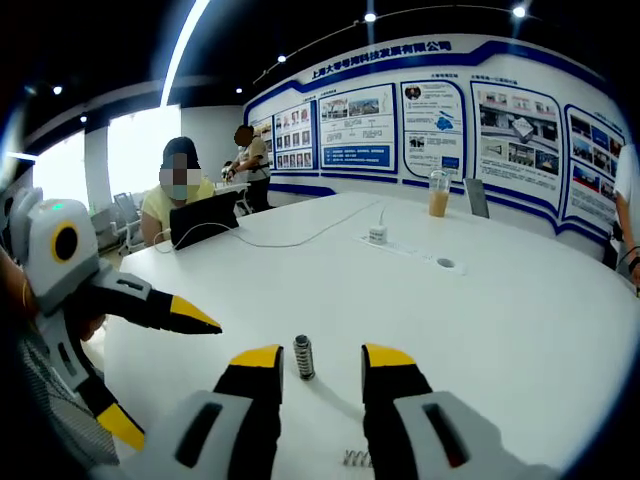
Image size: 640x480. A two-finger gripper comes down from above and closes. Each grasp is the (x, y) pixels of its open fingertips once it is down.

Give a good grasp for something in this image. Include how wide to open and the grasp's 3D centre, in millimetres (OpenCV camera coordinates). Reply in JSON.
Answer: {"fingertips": [[285, 354], [325, 365]], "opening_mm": 40, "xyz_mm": [-17, 104, 173]}

